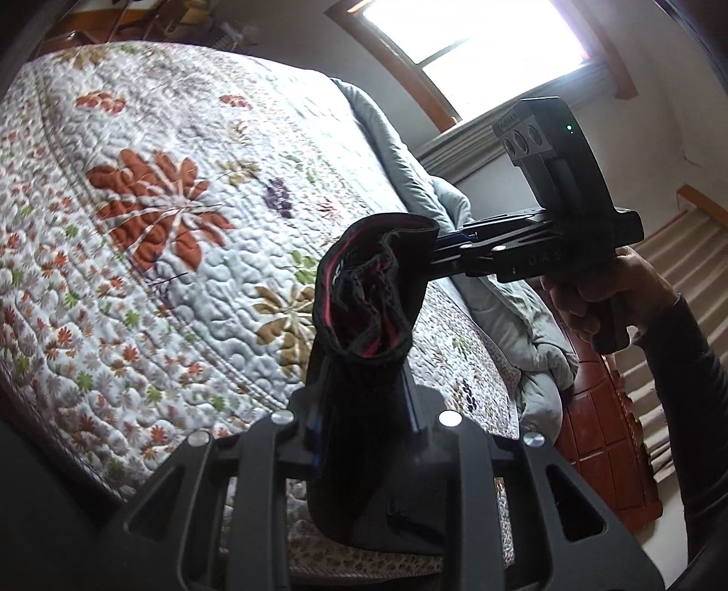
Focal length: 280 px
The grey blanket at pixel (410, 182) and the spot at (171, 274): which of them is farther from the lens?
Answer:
grey blanket at pixel (410, 182)
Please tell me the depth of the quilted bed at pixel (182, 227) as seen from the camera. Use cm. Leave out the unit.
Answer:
23.5
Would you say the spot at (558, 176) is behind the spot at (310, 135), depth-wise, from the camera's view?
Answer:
No
